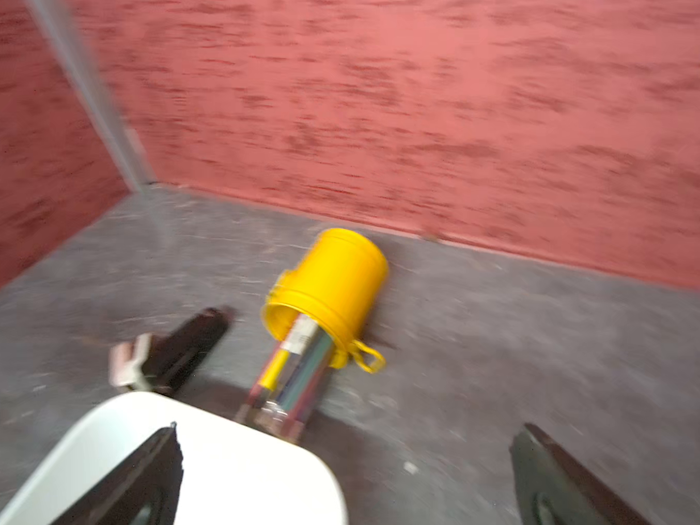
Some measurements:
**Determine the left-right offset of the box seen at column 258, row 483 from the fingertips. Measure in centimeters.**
About 7.5 cm to the left.

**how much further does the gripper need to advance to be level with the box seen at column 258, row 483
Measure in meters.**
The box seen at column 258, row 483 is 0.130 m ahead.

